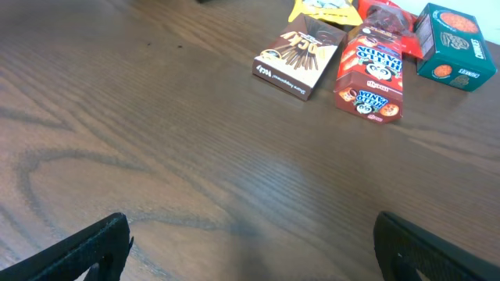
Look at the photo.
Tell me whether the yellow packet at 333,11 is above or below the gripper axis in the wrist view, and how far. Move 4 in up.
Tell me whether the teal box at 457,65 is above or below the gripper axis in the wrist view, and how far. Move 1 in up.
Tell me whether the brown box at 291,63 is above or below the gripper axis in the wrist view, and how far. Move 1 in up.
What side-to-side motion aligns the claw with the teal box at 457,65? Maybe 11 in to the right.
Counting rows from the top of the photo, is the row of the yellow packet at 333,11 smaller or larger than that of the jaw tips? The row number is smaller for the yellow packet at 333,11.
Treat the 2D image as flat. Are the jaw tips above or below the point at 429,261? In the 2D image, the jaw tips are above the point at 429,261.
